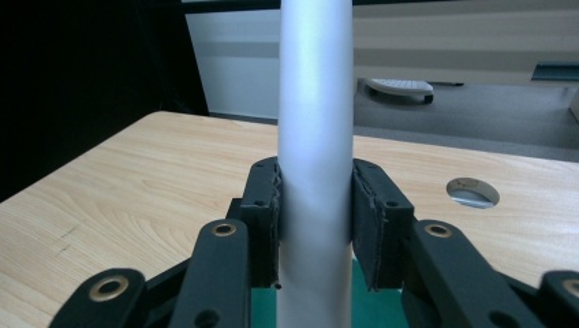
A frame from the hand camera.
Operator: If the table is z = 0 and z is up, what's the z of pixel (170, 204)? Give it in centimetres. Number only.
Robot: 0.0
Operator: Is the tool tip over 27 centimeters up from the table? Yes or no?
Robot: no
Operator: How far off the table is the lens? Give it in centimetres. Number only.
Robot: 22.4
